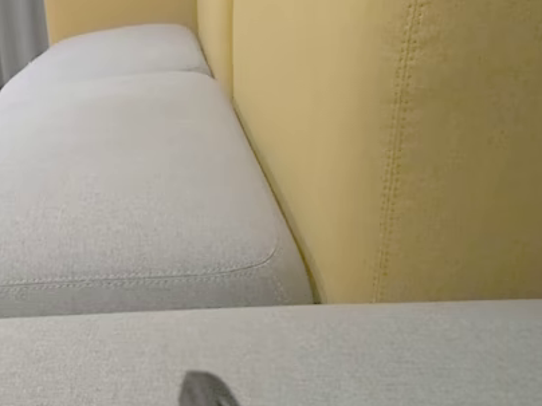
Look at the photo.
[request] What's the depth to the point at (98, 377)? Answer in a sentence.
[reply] It's 37.3 centimeters away.
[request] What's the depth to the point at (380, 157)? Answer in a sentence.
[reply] It's 60.2 centimeters away.
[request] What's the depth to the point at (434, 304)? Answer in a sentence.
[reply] It's 51.7 centimeters away.
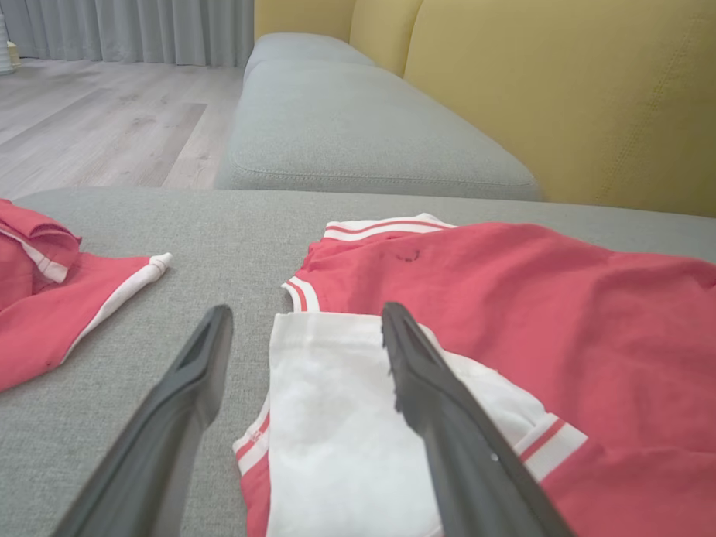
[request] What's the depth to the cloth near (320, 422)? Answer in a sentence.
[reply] It's 17.2 centimeters away.
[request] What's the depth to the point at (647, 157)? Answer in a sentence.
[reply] It's 62.5 centimeters away.
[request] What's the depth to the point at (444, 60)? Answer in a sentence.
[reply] It's 119.1 centimeters away.
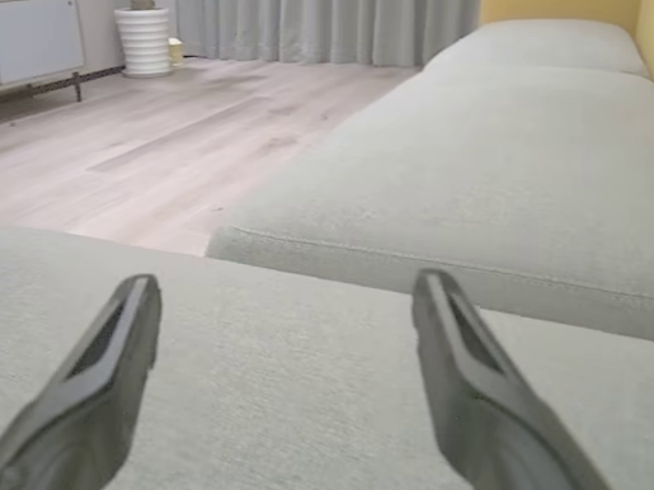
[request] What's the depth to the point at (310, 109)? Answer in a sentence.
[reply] It's 273.0 centimeters away.
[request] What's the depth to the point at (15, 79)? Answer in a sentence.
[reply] It's 254.4 centimeters away.
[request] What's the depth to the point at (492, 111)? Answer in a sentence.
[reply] It's 102.4 centimeters away.
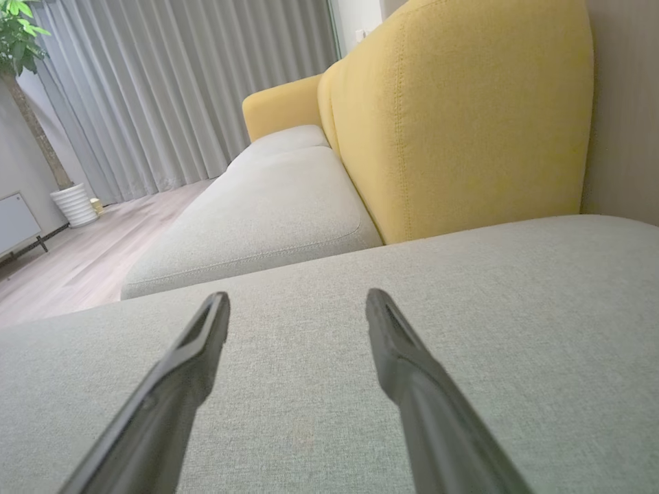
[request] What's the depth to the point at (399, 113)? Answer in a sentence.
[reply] It's 53.3 centimeters away.
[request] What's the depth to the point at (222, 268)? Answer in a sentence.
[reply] It's 64.2 centimeters away.
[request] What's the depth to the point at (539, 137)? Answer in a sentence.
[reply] It's 53.3 centimeters away.
